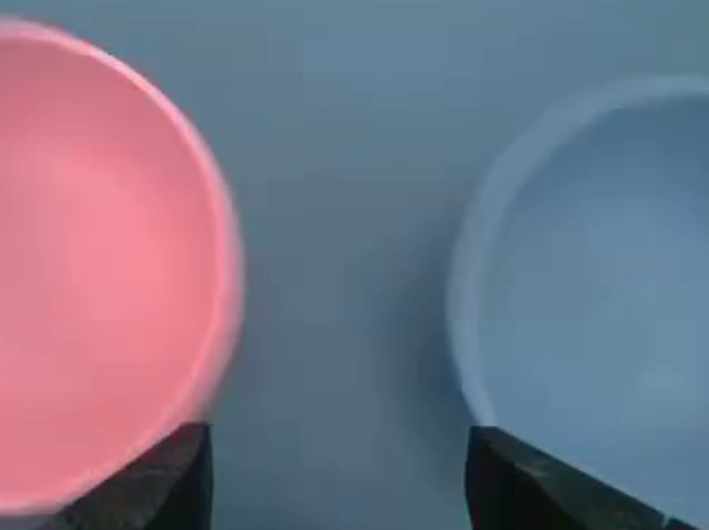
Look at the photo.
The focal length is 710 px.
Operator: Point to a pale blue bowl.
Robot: <688, 294>
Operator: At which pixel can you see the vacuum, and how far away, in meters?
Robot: I can't see the vacuum here.
